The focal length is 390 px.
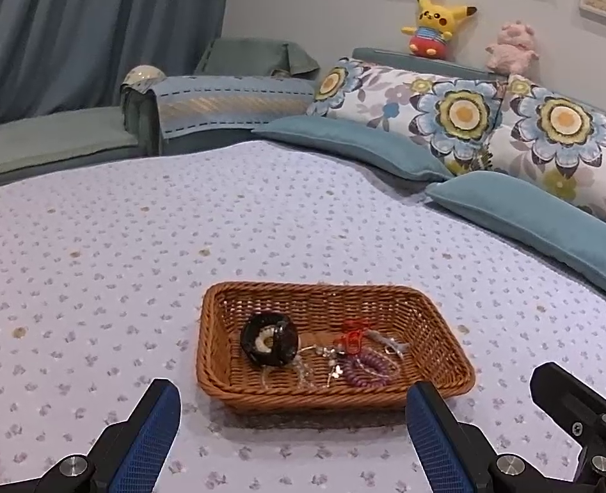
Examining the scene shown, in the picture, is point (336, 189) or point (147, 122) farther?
point (147, 122)

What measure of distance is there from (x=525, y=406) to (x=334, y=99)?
49.14 inches

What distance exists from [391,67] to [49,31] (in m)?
1.85

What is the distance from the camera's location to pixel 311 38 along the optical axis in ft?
6.06

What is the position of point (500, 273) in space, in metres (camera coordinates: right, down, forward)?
(0.402, 0.049, 0.732)

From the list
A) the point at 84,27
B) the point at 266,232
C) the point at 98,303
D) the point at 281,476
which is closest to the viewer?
the point at 281,476

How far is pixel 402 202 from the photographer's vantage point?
988 millimetres

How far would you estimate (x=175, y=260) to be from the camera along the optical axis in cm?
62.6

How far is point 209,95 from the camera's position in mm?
1270

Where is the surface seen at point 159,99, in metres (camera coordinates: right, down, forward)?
(-0.459, -0.484, 1.162)

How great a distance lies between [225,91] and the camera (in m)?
1.31

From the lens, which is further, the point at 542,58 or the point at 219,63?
the point at 219,63

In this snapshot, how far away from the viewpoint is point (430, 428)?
0.328 feet

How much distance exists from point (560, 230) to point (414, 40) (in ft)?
3.17

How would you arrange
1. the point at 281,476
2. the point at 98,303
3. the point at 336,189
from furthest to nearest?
the point at 336,189
the point at 98,303
the point at 281,476

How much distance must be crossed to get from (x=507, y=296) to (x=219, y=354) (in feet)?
1.77

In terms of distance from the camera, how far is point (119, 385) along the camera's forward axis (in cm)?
37.1

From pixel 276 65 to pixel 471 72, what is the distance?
1039 mm

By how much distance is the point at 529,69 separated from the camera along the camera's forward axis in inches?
44.23

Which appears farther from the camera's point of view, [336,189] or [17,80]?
[17,80]

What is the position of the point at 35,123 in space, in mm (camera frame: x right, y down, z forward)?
(-1303, -635, 1555)

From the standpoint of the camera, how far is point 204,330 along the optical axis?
0.40 metres

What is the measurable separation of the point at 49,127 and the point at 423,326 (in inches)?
70.40
